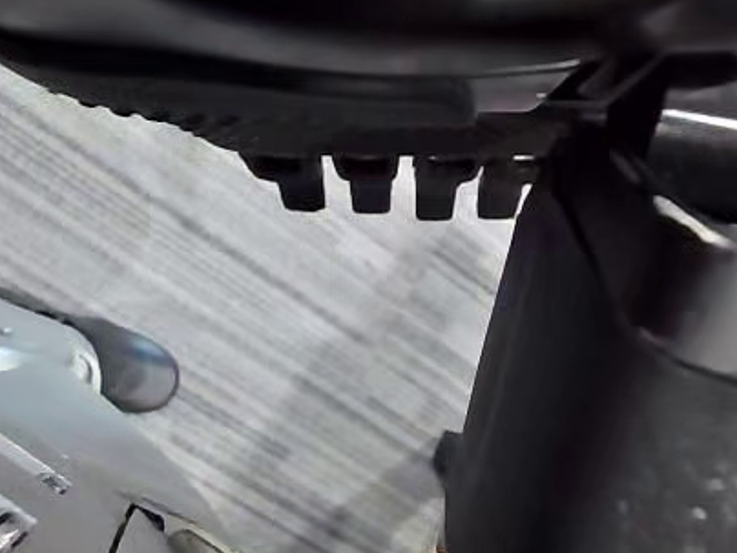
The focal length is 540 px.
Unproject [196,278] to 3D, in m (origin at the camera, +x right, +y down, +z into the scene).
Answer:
(-0.191, 0.002, 0.624)

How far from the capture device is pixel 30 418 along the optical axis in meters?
0.21

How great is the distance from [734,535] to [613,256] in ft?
0.09

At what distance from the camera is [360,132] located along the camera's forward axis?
0.07 m

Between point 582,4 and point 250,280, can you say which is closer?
point 582,4

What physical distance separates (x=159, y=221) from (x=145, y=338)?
127 mm

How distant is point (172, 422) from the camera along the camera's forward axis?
1.991ft

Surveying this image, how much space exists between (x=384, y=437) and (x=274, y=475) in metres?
0.14

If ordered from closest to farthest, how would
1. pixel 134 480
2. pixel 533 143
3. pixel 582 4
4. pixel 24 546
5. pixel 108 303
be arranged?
pixel 582 4 < pixel 533 143 < pixel 24 546 < pixel 134 480 < pixel 108 303

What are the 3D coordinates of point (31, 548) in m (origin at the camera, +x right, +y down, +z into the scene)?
(-0.088, 0.071, 0.153)

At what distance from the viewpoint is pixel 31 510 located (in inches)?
6.46

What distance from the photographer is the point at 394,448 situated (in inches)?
26.91

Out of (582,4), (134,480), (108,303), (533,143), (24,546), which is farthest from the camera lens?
(108,303)

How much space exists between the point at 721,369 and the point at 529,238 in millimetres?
24

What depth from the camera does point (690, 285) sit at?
1.64 inches

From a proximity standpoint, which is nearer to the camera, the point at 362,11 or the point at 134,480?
the point at 362,11

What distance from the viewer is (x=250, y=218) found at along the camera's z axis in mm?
647

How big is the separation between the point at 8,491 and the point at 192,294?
1.530ft

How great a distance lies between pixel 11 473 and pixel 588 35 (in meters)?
0.20

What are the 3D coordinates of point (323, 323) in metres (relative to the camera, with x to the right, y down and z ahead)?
(-0.054, 0.058, 0.666)

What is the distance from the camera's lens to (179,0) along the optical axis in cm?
4.6

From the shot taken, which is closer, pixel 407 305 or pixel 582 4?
pixel 582 4

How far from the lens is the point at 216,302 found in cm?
62.9
